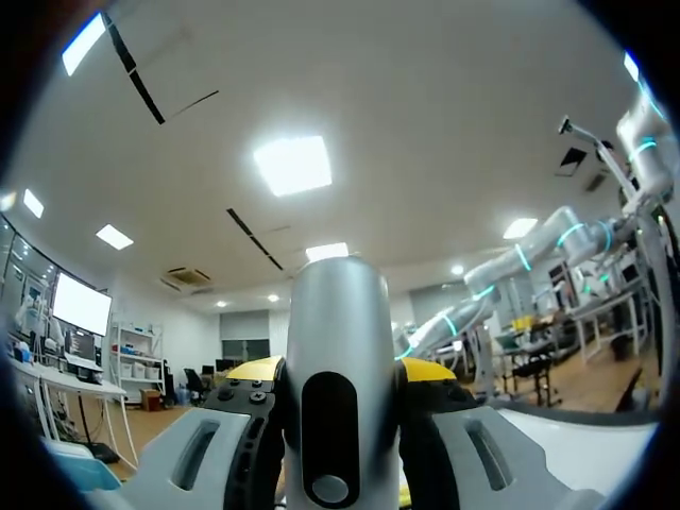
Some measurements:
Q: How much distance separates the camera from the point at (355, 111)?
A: 1.43m.
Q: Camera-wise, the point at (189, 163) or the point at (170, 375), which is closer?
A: The point at (189, 163).
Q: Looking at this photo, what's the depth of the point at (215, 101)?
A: 1.09m.
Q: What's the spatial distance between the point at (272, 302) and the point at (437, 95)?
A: 4.89m.
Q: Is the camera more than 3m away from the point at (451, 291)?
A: Yep.
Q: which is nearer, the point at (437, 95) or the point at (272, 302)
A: The point at (437, 95).
